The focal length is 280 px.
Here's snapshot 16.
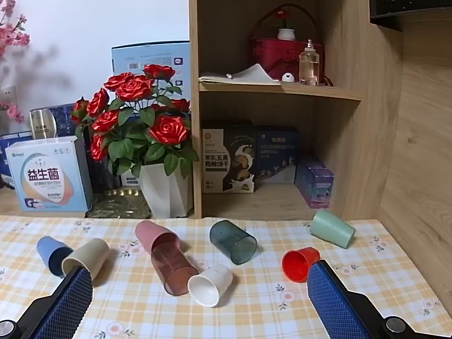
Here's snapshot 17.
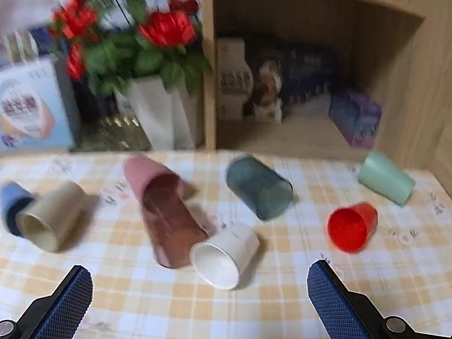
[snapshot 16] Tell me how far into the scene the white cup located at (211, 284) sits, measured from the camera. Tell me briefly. The z-distance from the camera to the white cup located at (211, 284) is 481 mm.
